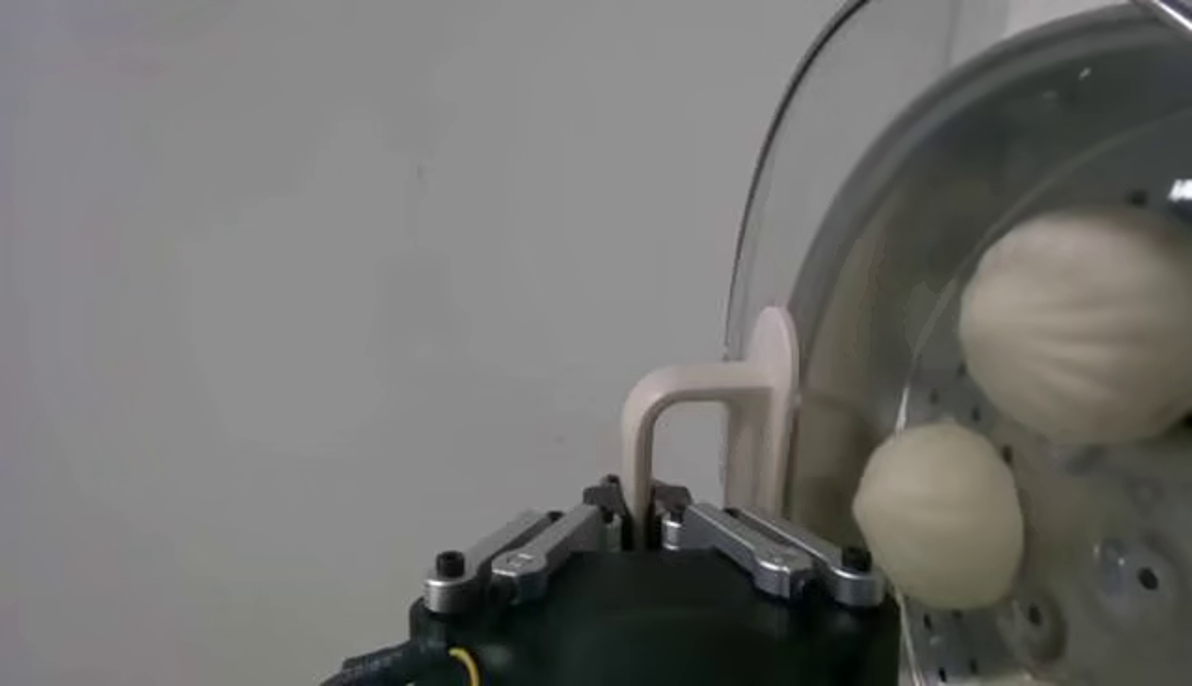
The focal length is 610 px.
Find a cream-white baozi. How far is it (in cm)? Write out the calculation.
Position in the image: (937, 513)
Edges: (918, 427), (958, 609)
Apparent size = sqrt((958 - 918)^2 + (609 - 427)^2) = 186 px
True size ≈ 7.3 cm
Depth = focal length * true size / apparent size = 610 * 7.3 / 186 = 23.9 cm
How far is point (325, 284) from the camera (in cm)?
52.7
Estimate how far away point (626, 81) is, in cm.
52.2
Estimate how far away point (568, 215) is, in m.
0.535
